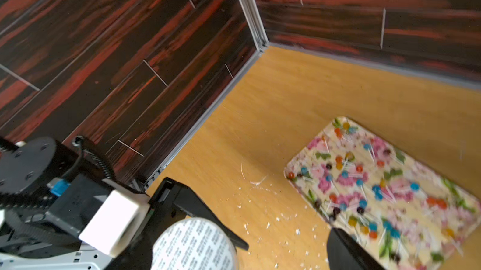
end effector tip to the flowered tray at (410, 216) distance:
445 mm.
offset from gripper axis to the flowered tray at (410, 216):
Right by 322 mm and down by 224 mm.
